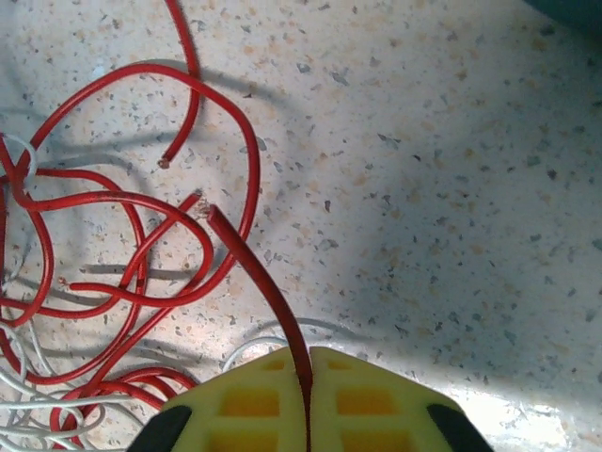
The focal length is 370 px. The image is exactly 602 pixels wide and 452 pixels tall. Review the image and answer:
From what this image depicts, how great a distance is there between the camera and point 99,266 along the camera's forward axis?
5.75 inches

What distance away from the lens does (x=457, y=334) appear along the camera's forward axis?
104 mm

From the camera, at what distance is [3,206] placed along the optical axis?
6.26 inches

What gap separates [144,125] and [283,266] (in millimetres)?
72

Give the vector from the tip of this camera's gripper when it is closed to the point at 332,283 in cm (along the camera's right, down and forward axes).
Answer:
(0.8, -1.8, 2.2)

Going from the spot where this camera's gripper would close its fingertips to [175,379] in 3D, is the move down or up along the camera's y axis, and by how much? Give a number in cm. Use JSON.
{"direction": "down", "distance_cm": 2.2}

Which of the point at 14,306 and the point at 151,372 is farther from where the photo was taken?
the point at 14,306

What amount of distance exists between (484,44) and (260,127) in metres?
0.07

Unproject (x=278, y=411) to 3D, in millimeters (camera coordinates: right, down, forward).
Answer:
(-4, 31, 64)

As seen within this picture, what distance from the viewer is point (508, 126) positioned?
9.5 cm

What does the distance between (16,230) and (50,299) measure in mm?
35

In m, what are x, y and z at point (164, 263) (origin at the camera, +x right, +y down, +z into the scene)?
(-0.051, 0.012, 0.135)

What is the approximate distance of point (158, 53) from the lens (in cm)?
12.7

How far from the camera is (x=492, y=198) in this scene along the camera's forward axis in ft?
0.32

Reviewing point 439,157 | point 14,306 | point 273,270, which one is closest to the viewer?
point 439,157

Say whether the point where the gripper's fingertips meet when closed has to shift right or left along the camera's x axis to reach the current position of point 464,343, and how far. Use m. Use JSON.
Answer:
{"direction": "right", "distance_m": 0.044}

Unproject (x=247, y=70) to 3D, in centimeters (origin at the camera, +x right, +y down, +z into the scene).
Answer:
(-1.7, -5.1, 11.7)

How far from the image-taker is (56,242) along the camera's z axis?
152 mm

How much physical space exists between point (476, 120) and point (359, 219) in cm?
4.1

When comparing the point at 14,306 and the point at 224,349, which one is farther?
the point at 14,306

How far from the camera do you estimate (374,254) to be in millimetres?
109

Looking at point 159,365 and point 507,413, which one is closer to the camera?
point 507,413

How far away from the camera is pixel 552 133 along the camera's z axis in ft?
0.30

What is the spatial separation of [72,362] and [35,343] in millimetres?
22

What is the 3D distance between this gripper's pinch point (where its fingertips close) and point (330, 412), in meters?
0.03

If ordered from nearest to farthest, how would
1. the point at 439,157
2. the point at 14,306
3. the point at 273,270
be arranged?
1. the point at 439,157
2. the point at 273,270
3. the point at 14,306

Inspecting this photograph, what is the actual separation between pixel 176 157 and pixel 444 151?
0.288 feet
